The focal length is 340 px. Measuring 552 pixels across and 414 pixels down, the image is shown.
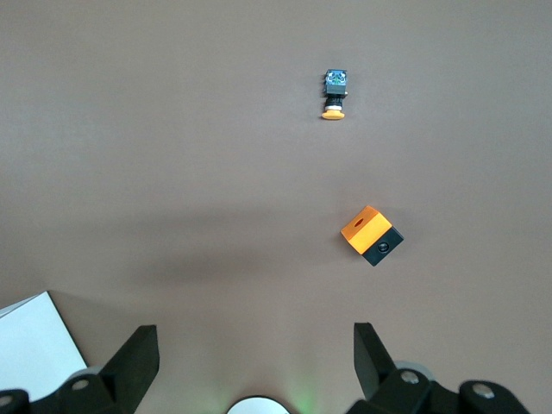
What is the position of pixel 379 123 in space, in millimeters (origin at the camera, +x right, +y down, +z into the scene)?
(181, -152, 598)

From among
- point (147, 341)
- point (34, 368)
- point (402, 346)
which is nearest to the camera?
point (147, 341)

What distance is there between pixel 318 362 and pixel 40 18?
81.9 centimetres

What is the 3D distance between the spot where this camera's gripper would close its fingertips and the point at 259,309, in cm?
51.9

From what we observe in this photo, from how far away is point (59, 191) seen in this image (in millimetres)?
620

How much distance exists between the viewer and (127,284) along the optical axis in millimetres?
653

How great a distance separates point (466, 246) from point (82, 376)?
2.219 feet

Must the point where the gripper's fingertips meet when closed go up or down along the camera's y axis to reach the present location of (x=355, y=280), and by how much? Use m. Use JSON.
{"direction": "down", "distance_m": 0.082}

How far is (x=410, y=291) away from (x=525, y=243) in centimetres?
23.8

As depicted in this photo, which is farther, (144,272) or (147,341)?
(144,272)

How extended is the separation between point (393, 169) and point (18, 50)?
696mm

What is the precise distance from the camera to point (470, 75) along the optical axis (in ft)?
1.911

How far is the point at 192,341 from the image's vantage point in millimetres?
676

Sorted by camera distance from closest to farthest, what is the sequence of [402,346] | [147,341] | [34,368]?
[147,341] < [34,368] < [402,346]

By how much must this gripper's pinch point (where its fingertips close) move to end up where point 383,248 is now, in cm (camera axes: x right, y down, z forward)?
(18.7, 0.8, 39.4)

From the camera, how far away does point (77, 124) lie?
600 mm

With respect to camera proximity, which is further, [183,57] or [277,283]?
[277,283]

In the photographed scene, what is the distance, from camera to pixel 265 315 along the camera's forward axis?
665 millimetres

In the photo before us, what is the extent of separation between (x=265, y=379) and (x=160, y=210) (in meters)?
0.408

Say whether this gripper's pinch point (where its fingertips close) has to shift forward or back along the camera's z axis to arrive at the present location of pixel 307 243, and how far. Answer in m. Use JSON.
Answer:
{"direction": "forward", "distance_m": 0.474}

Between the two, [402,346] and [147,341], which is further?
[402,346]

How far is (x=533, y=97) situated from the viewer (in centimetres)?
58.8

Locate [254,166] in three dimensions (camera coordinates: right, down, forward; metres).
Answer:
(-0.043, -0.076, 0.612)

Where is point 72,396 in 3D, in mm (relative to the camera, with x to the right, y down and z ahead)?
(-62, 56, 99)

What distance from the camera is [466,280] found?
2.133ft

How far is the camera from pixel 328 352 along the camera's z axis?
68.1 cm

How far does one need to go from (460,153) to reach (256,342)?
53.6 centimetres
